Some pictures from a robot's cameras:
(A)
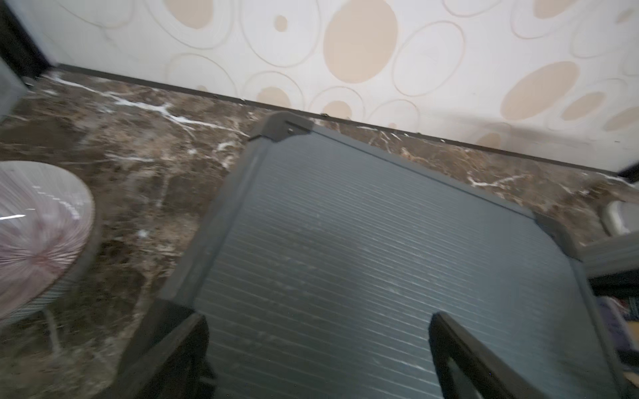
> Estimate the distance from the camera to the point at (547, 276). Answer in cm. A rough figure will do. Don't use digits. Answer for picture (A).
eighteen centimetres
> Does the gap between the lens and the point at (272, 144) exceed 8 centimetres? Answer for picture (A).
yes
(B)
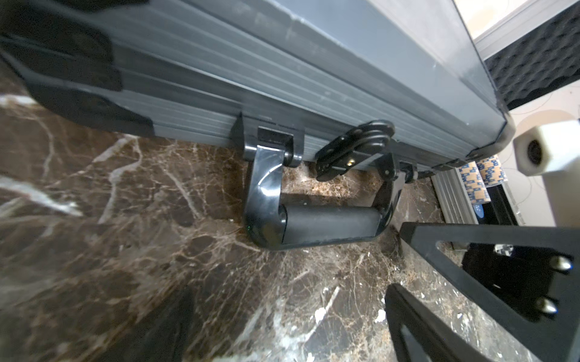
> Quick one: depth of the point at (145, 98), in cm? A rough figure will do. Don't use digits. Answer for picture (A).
thirty centimetres
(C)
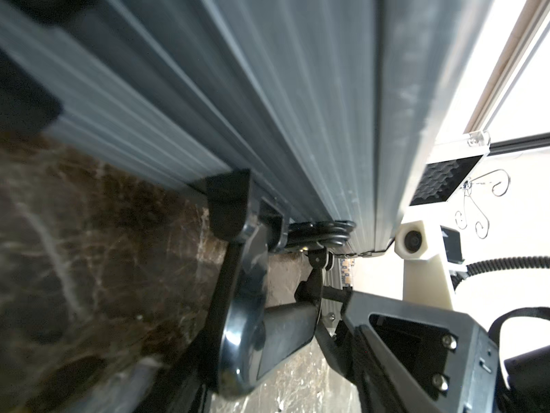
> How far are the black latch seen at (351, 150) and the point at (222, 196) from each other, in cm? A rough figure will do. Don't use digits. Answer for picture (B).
eight centimetres
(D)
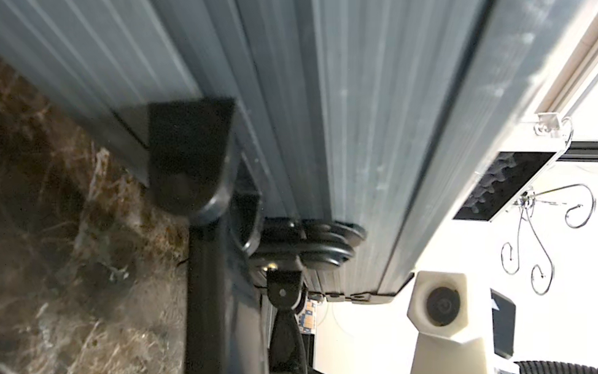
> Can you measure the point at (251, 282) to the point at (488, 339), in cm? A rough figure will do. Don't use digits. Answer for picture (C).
fifteen centimetres
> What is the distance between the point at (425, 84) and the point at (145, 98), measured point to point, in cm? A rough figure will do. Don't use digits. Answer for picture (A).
forty-two centimetres
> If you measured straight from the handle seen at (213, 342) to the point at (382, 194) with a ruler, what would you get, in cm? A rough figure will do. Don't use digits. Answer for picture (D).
five centimetres
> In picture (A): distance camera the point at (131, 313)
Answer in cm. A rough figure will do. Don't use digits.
nineteen centimetres
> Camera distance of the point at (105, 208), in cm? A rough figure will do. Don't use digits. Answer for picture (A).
twenty-two centimetres
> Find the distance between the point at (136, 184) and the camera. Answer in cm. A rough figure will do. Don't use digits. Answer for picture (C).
seven centimetres
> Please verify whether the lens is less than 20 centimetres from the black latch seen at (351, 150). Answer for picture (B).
yes
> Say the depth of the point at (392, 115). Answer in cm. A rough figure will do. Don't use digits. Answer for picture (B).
eleven centimetres
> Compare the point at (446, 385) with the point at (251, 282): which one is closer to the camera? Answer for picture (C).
the point at (251, 282)
